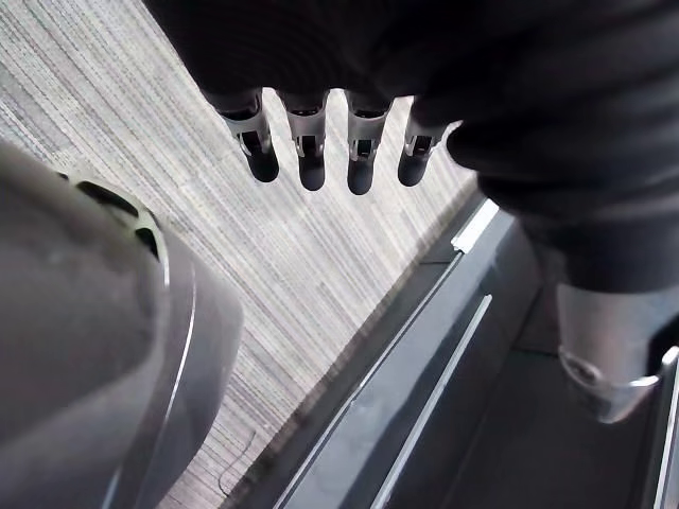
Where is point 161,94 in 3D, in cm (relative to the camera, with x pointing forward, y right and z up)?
(51.5, -30.1, 27.2)

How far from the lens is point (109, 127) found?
1.554 ft

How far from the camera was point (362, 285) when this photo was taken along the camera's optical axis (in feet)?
2.400

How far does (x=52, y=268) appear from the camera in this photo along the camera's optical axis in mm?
111

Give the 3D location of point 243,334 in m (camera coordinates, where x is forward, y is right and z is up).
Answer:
(0.571, -0.189, -0.123)

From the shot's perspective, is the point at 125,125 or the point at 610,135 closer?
the point at 610,135

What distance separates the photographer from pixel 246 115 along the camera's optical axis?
0.359ft

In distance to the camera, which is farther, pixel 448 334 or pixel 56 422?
pixel 448 334

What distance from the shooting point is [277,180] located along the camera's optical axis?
2.060 ft

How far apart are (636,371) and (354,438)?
53.7cm

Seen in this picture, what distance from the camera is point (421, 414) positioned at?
621 millimetres

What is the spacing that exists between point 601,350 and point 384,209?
724 millimetres

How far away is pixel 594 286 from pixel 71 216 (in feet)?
0.569

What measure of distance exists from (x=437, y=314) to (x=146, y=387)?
60.5cm

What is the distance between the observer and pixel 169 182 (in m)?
0.515

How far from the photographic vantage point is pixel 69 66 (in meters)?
0.448

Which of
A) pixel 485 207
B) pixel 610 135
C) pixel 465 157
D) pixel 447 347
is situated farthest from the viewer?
pixel 485 207

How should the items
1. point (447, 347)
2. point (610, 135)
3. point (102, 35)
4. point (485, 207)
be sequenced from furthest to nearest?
1. point (485, 207)
2. point (447, 347)
3. point (102, 35)
4. point (610, 135)

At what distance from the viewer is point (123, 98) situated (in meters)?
0.485

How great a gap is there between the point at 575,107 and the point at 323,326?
641mm

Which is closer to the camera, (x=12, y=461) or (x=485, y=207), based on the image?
(x=12, y=461)

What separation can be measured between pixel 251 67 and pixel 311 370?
626 mm

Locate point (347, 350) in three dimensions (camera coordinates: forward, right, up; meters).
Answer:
(0.696, -0.006, -0.185)
